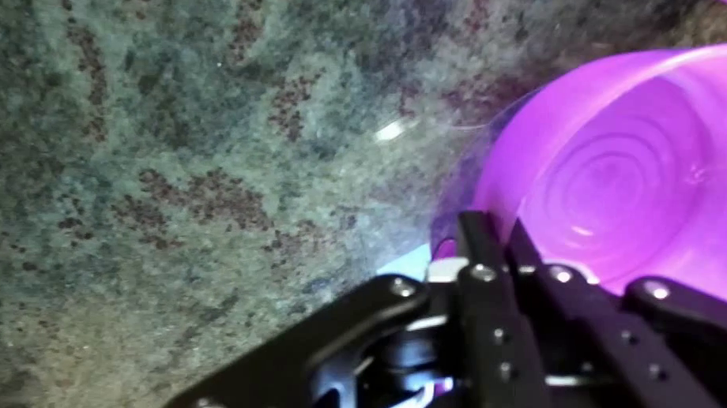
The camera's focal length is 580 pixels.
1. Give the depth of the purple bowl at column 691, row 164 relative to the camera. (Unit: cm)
19.4 centimetres
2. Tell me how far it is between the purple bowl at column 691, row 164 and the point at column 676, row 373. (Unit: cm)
13.0 centimetres
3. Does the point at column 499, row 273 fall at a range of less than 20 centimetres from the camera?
yep
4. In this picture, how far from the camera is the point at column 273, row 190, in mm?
273 millimetres
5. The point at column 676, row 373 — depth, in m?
0.087 metres
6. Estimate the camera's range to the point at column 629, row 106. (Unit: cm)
18.2 centimetres
